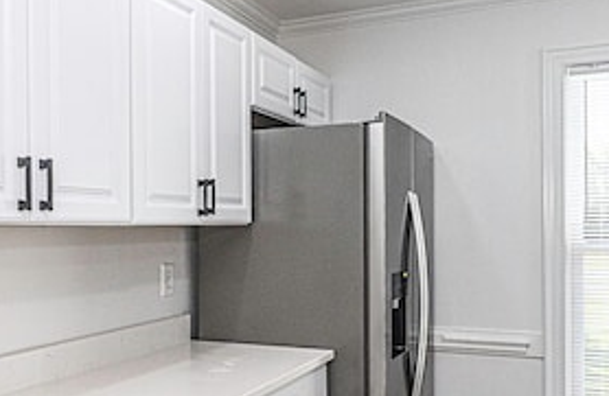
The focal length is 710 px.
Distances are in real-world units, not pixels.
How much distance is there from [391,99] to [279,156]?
1115mm

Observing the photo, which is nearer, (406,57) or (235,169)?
(235,169)

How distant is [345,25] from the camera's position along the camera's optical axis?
151 inches

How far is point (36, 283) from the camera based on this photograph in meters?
2.11

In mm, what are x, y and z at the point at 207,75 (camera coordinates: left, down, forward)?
(341, -419, 2490)

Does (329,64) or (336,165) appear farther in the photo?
(329,64)

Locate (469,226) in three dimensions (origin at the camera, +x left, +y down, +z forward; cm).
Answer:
(-80, 15, 354)

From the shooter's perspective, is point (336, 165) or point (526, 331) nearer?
point (336, 165)

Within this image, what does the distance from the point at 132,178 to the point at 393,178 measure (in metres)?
1.06

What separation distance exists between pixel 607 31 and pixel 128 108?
2355 millimetres

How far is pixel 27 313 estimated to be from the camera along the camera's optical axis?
2067 millimetres

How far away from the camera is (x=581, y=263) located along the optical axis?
133 inches

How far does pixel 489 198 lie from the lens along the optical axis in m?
3.52

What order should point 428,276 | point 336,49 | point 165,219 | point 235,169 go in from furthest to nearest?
point 336,49 > point 428,276 > point 235,169 > point 165,219

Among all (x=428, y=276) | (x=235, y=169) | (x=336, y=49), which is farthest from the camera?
(x=336, y=49)

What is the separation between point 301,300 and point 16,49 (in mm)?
1465

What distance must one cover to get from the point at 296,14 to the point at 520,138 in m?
1.30

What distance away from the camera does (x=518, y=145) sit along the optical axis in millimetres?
3482

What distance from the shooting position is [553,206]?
11.1ft

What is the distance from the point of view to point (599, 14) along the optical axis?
11.2ft

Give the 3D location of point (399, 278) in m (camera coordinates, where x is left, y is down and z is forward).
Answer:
(-0.37, 0.32, 2.81)

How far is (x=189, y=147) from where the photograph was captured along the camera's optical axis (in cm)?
236

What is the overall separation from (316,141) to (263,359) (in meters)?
0.84
